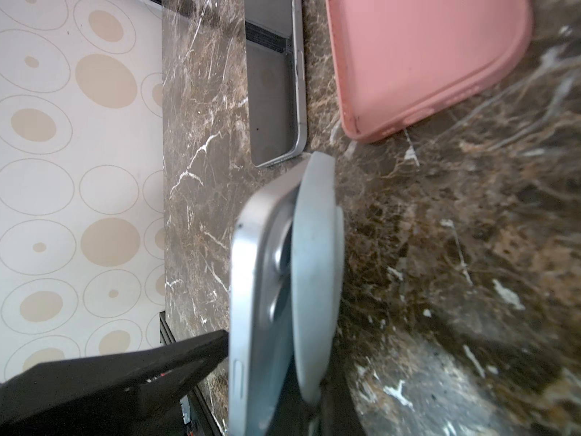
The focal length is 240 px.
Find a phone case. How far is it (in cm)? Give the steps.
Pixel: (418, 53)
Endpoints: (335, 71), (510, 71)
Size in pixels = 510 - 335 = 175 px
Real size ≈ 7.6 cm
Depth = focal length · real size / size in pixels = 240 · 7.6 / 175 = 10.4 cm
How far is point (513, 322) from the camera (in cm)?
8.0
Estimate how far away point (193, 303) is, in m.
0.383
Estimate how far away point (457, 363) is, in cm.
9.3
